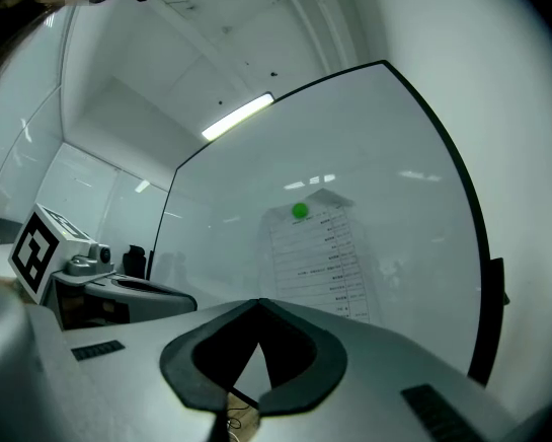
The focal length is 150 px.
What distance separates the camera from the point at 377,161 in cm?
25.5

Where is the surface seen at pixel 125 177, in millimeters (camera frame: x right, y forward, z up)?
(-2569, 1856, 771)

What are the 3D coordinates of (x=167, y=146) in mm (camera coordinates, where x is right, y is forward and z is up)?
(-2204, 2524, 1573)

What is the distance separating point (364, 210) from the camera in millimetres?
244

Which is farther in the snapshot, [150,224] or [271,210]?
[150,224]

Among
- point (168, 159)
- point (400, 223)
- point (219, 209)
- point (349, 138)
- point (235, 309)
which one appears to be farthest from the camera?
point (168, 159)

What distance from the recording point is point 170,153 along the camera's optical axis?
2592 millimetres

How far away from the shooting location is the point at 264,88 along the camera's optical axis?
1.99 m

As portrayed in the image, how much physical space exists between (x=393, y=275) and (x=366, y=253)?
0.05 metres

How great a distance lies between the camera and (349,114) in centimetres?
31.5

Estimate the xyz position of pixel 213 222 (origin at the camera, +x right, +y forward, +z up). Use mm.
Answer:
(-202, 465, -4)

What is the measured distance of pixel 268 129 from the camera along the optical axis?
46.3cm

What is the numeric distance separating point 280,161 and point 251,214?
15.6 centimetres

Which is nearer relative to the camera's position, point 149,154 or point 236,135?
point 236,135

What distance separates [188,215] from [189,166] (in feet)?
1.20

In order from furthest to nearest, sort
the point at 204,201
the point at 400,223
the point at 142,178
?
the point at 142,178 > the point at 204,201 > the point at 400,223

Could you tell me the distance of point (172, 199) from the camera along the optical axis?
30.15 inches

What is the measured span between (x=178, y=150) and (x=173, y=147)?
5.08 inches

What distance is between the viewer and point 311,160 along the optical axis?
1.100 ft

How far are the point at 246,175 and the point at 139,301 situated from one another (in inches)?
16.09

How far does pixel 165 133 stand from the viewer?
244.6 cm

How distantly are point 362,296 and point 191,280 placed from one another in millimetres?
478

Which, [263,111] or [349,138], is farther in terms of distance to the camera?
[263,111]
